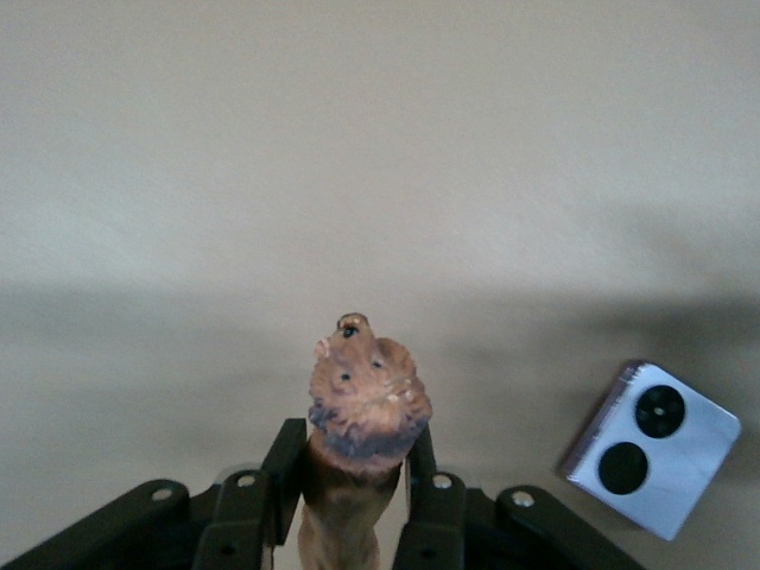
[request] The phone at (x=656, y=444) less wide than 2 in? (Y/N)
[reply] N
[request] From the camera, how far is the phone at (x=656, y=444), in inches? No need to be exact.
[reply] Somewhere near 10 in.
